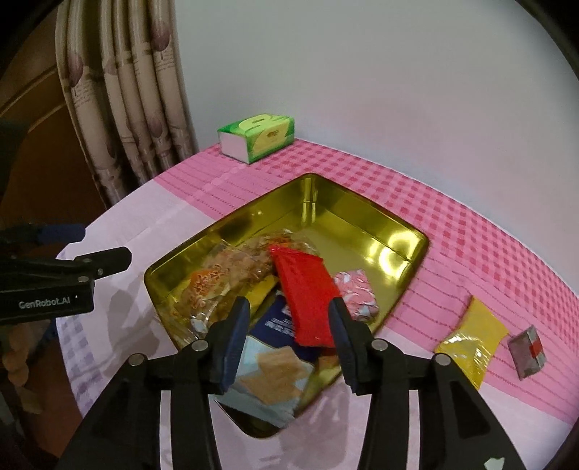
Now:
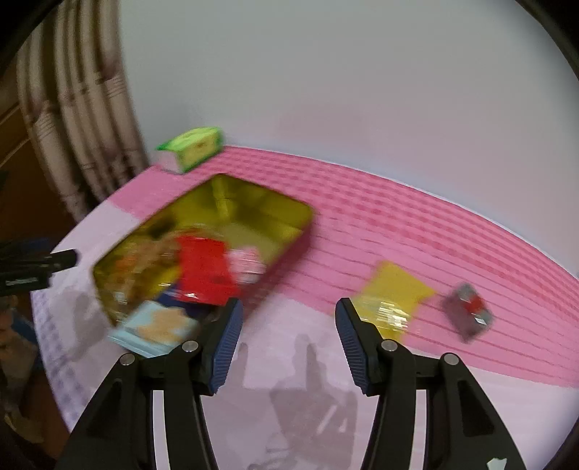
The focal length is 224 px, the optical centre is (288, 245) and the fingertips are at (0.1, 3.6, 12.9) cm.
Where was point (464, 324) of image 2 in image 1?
[522, 364]
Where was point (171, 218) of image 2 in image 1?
[246, 218]
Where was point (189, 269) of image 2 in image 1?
[294, 295]
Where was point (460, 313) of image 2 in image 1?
[522, 354]
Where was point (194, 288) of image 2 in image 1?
[305, 322]
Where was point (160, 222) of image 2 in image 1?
[233, 221]
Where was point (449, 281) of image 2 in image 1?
[519, 324]
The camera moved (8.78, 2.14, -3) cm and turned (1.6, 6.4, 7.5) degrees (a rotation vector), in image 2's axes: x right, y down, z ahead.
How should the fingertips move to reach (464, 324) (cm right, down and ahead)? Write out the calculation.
Match in image 1: (522, 364)
Lens distortion: too large to triangulate
Depth ~ 17.0 cm
Right of the camera ~ 18.5 cm
Down from the camera ~ 8.4 cm
From the fingertips = (right, down, depth) - fingertips = (18.5, 8.4, 17.0) - (0.1, 3.6, 12.9) = (18.4, 4.8, 4.1) cm
Would closing now pinch that exact spot? no
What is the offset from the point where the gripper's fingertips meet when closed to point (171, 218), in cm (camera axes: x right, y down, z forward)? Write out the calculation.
Match in image 1: (246, 218)
Lens distortion: too large to triangulate
Depth ~ 27.5 cm
Right of the camera ~ -16.0 cm
Down from the camera ~ -3.7 cm
From the fingertips = (right, down, depth) - fingertips = (-16.0, -3.7, 27.5) - (0.1, 3.6, 12.9) = (-16.1, -7.3, 14.6) cm
Would closing now pinch that exact spot? no
